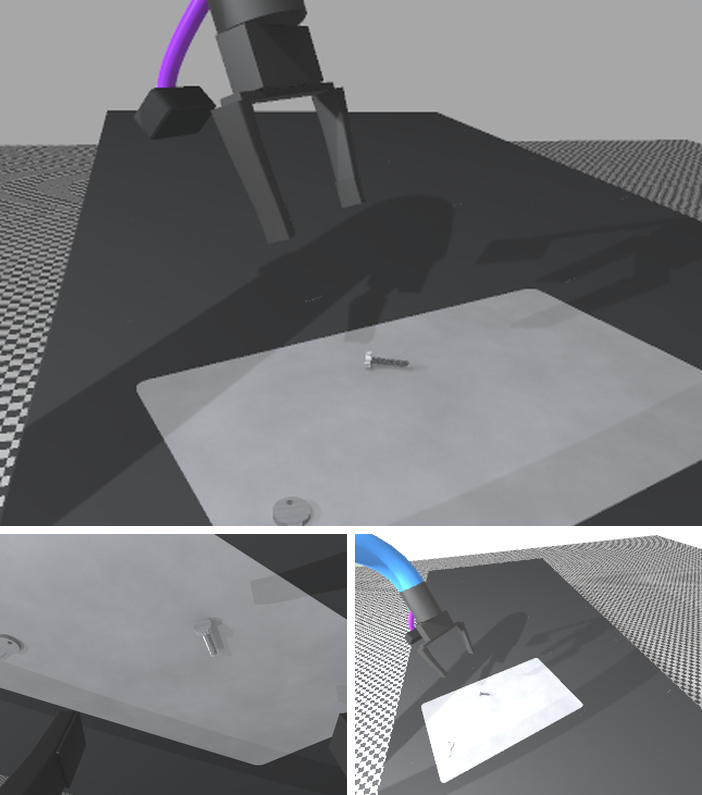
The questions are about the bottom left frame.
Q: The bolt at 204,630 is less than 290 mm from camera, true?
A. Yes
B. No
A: A.
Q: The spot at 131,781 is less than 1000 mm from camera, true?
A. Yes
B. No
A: A.
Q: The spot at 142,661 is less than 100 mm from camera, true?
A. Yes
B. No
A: B.
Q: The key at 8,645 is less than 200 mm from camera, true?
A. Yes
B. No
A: B.
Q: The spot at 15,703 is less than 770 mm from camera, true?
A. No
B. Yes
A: B.
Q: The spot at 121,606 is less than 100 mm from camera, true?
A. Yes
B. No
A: B.
